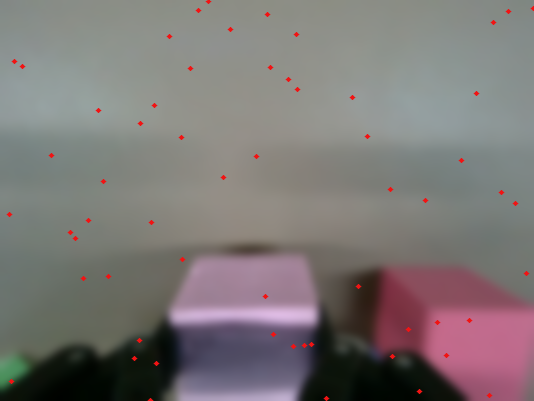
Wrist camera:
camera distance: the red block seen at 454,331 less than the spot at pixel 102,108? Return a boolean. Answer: true
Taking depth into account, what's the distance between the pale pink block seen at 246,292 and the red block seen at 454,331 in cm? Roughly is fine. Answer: 10
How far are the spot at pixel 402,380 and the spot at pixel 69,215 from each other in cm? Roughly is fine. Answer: 19
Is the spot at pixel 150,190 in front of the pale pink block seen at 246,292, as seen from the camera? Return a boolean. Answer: false
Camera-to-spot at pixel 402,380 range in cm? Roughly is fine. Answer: 10
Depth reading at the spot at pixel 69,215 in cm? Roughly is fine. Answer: 19
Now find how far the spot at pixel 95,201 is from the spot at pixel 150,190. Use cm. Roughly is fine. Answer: 3
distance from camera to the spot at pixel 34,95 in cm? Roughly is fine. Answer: 18
